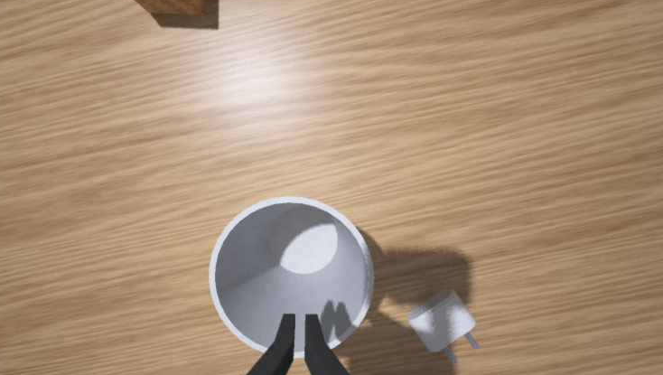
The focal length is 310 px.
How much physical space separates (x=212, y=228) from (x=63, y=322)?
14.3 cm

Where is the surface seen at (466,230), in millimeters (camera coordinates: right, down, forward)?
(99, 32, 236)

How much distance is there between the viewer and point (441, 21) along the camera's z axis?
0.740 feet

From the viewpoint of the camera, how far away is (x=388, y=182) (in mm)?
233

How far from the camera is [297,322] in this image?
178 mm

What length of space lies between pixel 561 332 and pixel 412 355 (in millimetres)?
112

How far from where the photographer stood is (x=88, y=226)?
0.761ft

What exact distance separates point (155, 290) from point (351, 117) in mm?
200

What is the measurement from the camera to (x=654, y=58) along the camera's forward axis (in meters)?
0.23

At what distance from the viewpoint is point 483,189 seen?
0.769 feet

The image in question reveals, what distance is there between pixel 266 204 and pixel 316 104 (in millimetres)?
106

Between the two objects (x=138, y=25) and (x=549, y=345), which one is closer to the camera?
(x=138, y=25)

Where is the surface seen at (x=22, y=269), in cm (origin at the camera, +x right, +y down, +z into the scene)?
(-24.2, 6.4, 23.4)

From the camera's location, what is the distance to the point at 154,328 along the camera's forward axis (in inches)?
9.39

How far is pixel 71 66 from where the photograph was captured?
0.22 meters

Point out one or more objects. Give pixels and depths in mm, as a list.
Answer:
- cup (291, 272): 231 mm
- charger (443, 322): 224 mm
